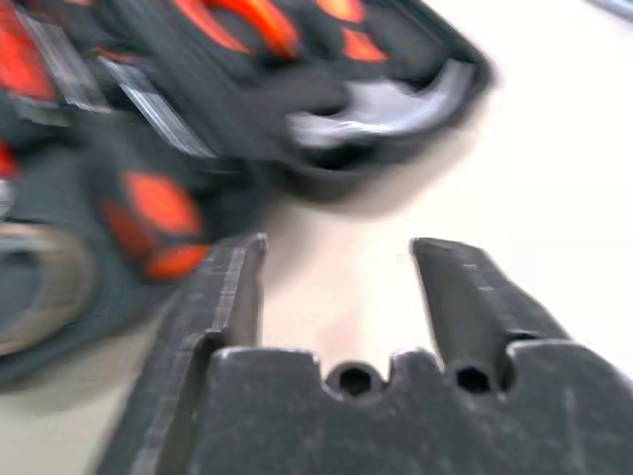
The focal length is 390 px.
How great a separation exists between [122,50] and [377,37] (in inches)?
5.20

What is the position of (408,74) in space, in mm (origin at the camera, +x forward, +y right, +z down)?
(210, 53, -86)

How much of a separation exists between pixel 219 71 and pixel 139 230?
0.275 ft

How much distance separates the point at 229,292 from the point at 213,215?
0.096 meters

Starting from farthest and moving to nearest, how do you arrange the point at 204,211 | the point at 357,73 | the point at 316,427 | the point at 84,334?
the point at 357,73
the point at 204,211
the point at 84,334
the point at 316,427

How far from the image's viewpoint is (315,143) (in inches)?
7.13

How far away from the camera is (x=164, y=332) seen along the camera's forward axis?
0.064 meters

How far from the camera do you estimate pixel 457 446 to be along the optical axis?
0.151 ft

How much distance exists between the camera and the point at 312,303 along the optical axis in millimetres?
160

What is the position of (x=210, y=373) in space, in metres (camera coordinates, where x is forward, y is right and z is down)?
(0.058, -0.015, 0.021)

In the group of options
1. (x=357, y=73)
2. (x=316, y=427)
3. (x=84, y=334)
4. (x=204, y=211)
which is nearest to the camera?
(x=316, y=427)

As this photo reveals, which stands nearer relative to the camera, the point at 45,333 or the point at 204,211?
the point at 45,333

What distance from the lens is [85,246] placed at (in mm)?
143

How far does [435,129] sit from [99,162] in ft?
0.499

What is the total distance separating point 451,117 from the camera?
0.193 meters

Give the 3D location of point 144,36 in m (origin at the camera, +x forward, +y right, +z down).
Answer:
(0.184, -0.079, -0.094)

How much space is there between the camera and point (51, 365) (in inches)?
5.45

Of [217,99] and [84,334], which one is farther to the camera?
[217,99]

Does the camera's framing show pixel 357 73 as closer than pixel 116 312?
No

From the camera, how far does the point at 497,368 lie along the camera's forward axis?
0.065 metres

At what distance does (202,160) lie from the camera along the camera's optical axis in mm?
171

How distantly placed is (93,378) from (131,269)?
4.1 centimetres
